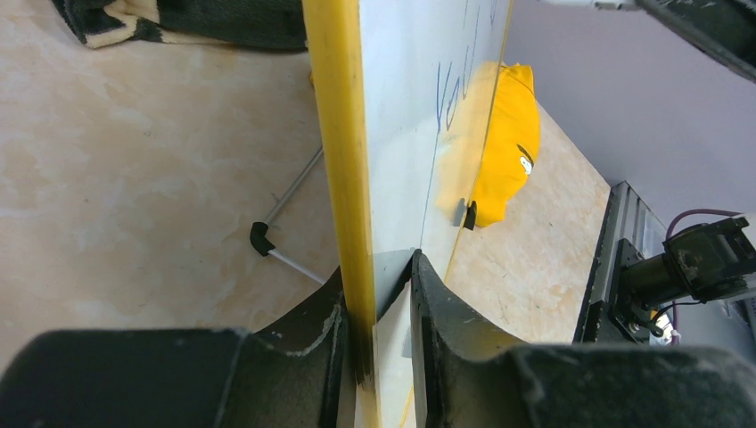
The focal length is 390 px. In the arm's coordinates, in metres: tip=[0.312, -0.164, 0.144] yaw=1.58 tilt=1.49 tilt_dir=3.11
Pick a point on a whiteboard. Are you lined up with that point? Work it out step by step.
Whiteboard: pixel (410, 45)
Spot straight below the gripper: (384, 264)
Offset right in the picture ~ -0.037 m (measured in the arm's xy plane; from this camera angle, the point appears right of the landing spot)
Offset up in the picture ~ 0.007 m
Picture right, in the arm's axes = (cos(yaw), sin(yaw)) = (cos(1.58), sin(1.58)) = (-0.009, 1.000)
Picture up, in the arm's axes = (-sin(yaw), cos(yaw)) = (-1.000, -0.009)
Move = offset right * picture right + offset up * picture up = -0.037 * (-0.009, 1.000) + 0.007 * (-1.000, -0.009) = (-0.007, -0.037) m
New position = tip + move = (0.312, -0.164) + (-0.007, -0.037) = (0.305, -0.201) m
Distance to move = sqrt((-0.007)**2 + (-0.037)**2) = 0.038 m
Lined up (within 0.02 m)? 0.038 >= 0.02, so no
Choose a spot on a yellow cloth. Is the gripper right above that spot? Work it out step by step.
Yellow cloth: pixel (513, 140)
Spot straight below the gripper: (384, 264)
Offset right in the picture ~ 0.244 m
Offset up in the picture ~ 0.287 m
Picture right, in the arm's axes = (cos(yaw), sin(yaw)) = (cos(1.58), sin(1.58)) = (-0.009, 1.000)
Picture up, in the arm's axes = (-sin(yaw), cos(yaw)) = (-1.000, -0.009)
Move = offset right * picture right + offset up * picture up = 0.244 * (-0.009, 1.000) + 0.287 * (-1.000, -0.009) = (-0.289, 0.241) m
New position = tip + move = (0.312, -0.164) + (-0.289, 0.241) = (0.023, 0.077) m
Distance to move = sqrt((-0.289)**2 + 0.241**2) = 0.376 m
Lined up (within 0.02 m)? 0.376 >= 0.02, so no
